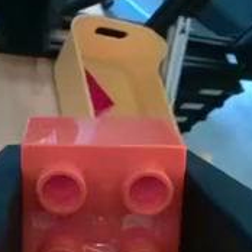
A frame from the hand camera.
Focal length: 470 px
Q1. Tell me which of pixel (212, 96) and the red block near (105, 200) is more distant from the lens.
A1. Pixel (212, 96)

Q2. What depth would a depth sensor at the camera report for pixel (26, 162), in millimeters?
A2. Around 88 millimeters

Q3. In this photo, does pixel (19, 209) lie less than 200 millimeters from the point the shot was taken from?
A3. Yes

